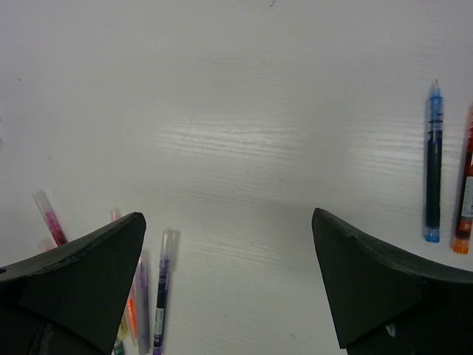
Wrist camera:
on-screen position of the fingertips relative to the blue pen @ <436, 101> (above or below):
below
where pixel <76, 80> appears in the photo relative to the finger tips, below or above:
above
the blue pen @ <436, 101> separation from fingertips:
18cm
